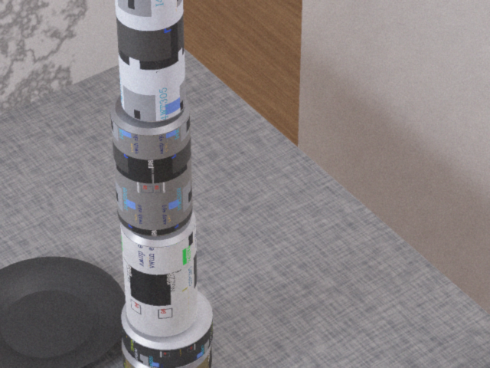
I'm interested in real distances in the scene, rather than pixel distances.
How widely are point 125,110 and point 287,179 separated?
17.55 inches

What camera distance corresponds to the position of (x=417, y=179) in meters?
2.00

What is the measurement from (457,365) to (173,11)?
0.50 m

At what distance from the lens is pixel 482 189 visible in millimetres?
1887

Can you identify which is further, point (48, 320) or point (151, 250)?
point (48, 320)

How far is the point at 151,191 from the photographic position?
1353 millimetres

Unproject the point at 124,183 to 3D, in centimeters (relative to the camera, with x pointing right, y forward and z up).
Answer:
(-10.2, 136.0, 0.0)

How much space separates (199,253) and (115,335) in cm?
15.2

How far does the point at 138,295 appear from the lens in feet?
4.72

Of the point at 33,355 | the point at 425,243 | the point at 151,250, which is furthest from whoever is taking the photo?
the point at 425,243

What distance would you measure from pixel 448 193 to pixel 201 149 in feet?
1.14

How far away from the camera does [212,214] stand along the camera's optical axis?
169.8 cm

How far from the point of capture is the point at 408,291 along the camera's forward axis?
5.294ft

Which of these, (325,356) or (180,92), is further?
(325,356)

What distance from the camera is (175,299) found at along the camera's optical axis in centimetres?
143.9

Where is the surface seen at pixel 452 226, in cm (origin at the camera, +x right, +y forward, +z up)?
(25.5, 197.2, -5.2)

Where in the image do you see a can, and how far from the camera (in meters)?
[161,280], 1.419 meters

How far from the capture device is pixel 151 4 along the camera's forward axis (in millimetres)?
1235
